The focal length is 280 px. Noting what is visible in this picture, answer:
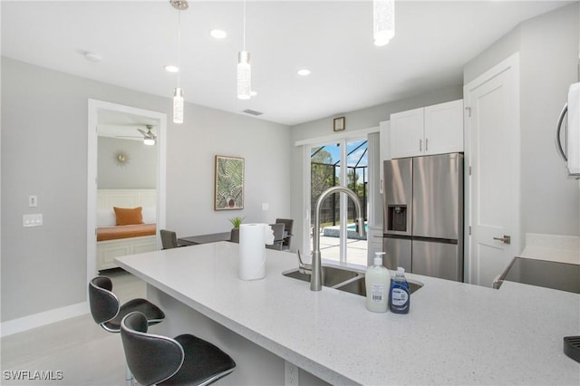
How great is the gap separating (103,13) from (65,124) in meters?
1.58

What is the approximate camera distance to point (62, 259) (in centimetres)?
304

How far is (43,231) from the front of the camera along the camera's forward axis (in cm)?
292

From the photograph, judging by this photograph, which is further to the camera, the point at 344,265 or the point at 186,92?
the point at 186,92

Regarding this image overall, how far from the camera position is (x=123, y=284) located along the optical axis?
4.05 m

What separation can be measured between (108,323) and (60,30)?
228 cm

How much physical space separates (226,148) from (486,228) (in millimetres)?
3572

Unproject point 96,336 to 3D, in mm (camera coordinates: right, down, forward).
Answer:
(-1819, 1350, 2672)

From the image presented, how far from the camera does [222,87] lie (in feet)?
11.5

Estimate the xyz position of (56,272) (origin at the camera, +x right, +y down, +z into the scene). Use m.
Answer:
(-2.47, 0.84, 3.00)

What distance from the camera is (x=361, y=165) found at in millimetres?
4656

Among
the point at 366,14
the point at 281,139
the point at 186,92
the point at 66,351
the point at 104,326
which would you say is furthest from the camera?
the point at 281,139

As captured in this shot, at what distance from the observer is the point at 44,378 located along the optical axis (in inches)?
81.7

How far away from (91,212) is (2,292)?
1008mm

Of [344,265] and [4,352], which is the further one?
[4,352]

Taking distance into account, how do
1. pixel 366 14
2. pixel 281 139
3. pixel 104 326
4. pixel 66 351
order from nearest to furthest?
pixel 104 326 < pixel 366 14 < pixel 66 351 < pixel 281 139

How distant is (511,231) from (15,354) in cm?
417

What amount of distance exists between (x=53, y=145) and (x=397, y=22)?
137 inches

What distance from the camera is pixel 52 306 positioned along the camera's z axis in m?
2.96

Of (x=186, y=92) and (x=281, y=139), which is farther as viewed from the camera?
(x=281, y=139)

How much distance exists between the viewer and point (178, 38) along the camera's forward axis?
2361 millimetres

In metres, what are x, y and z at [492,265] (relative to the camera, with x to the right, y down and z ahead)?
(1.74, 0.63, 2.45)

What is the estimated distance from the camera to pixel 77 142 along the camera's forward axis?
3.13m
